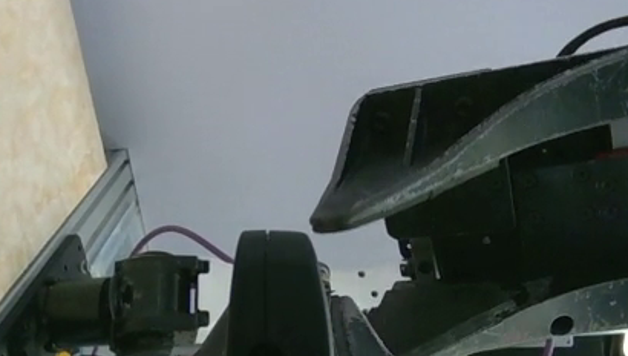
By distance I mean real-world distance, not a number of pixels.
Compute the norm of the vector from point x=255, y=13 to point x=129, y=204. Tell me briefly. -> Just about 0.292 m.
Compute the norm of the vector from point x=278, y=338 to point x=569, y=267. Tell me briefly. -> Just about 0.190 m.
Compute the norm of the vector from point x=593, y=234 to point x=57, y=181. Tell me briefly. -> Just about 0.552 m.
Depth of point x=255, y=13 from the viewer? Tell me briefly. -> About 0.793 m from the camera.
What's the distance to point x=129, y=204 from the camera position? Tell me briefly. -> Depth: 0.856 m.
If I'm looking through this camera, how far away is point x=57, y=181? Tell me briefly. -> I'd estimate 0.658 m.
